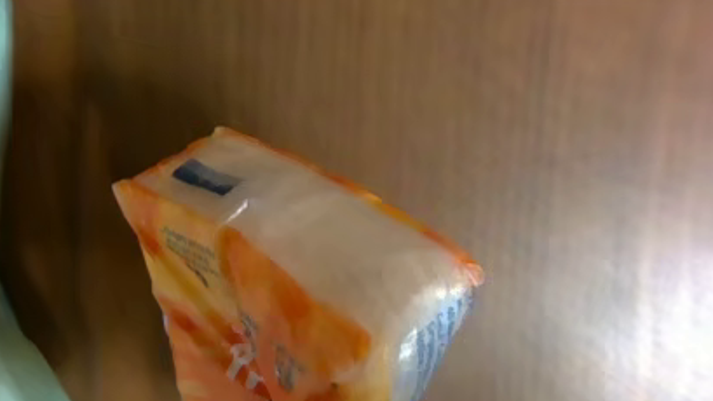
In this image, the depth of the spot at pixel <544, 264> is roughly 5.5 inches.
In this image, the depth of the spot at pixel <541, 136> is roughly 5.3 inches.
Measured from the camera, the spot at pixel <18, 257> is 5.5 inches away.
